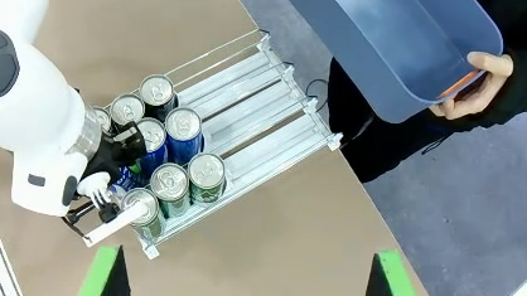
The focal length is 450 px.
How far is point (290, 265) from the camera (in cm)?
70.9
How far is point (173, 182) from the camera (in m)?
0.600
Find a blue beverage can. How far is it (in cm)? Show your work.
Location: (183, 122)
Edges: (168, 137), (201, 133)
Apparent span = √((201 − 168)² + (137 − 133)²) = 33 px
Real span ≈ 4.8 cm
Distance from the camera = focal length × real span ÷ apparent span = 450 × 4.8 ÷ 33 = 65.5 cm
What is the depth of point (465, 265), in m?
1.664
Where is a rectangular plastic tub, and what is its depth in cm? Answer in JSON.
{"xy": [393, 14], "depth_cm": 62.5}
